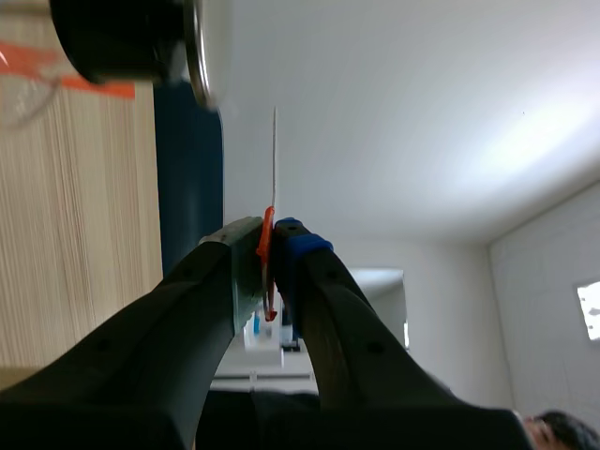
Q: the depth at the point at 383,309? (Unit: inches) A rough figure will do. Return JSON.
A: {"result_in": 118}
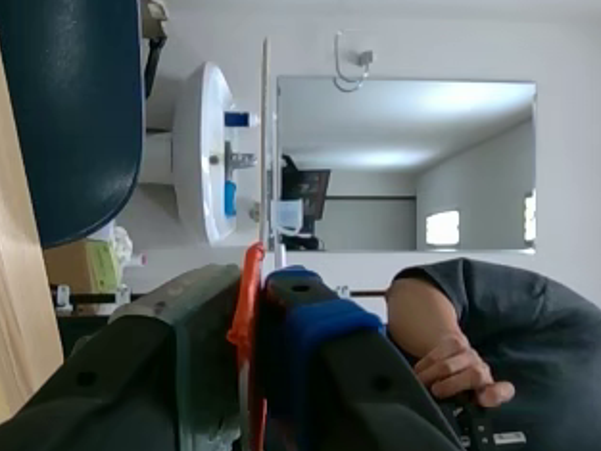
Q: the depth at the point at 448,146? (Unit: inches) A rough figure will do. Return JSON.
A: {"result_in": 122}
